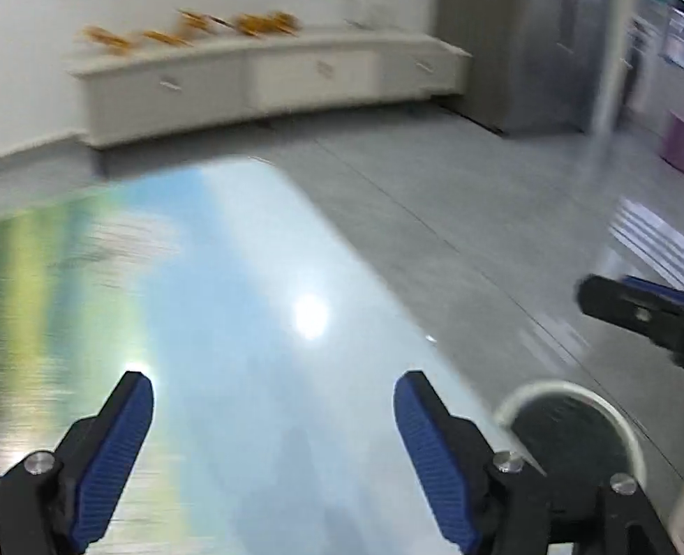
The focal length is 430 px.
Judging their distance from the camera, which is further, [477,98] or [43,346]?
[477,98]

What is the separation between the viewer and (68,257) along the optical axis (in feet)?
1.109

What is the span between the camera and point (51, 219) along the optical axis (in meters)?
0.379

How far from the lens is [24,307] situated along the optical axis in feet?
0.938

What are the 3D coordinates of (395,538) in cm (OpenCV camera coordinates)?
(3.5, 14.3, 20.4)

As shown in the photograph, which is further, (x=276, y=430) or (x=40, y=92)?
(x=40, y=92)

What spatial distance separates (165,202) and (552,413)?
0.591 meters

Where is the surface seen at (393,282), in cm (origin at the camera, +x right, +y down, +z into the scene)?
(13.1, 1.2, 108.9)

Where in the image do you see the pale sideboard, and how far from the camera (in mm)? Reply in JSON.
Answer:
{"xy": [267, 80], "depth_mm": 1514}

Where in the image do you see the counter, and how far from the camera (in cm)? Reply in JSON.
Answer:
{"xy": [211, 296], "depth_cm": 32.6}

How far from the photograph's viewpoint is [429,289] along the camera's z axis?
42.74 inches

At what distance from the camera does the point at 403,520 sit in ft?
0.698

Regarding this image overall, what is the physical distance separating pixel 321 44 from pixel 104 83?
2.805 feet

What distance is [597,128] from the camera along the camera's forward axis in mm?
2438

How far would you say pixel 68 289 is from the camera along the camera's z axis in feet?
1.020

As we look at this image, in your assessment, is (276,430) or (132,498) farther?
(276,430)

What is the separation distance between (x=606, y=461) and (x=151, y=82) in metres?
1.595

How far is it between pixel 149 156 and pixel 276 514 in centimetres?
157.3

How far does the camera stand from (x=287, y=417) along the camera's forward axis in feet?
0.840
